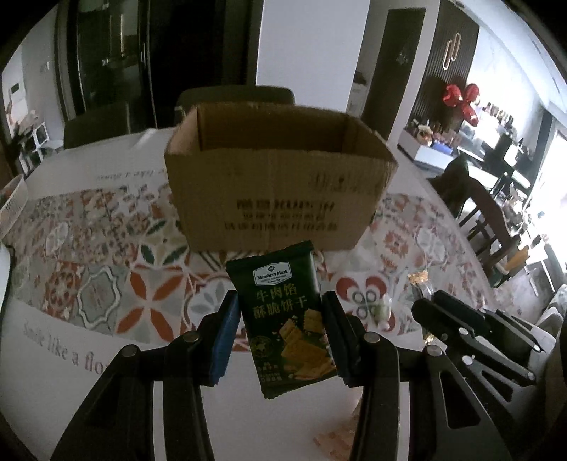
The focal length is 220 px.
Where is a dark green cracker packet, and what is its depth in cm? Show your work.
Location: (287, 319)
Edges: (246, 331), (321, 312)
Apparent size = sqrt((321 - 246)**2 + (331 - 312)**2) = 77 px
Actual size ~ 4.2 cm
Distance from the camera = focal length * actual size / apparent size = 220 * 4.2 / 77 = 12.0 cm
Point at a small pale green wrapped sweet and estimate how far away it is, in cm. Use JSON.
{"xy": [381, 312], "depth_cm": 24.0}
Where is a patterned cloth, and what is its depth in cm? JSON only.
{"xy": [106, 284], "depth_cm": 22.7}
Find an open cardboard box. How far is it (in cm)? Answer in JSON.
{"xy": [276, 192], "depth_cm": 20.6}
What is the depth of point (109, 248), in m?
0.262
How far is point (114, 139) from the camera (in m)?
0.503
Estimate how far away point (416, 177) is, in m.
0.493
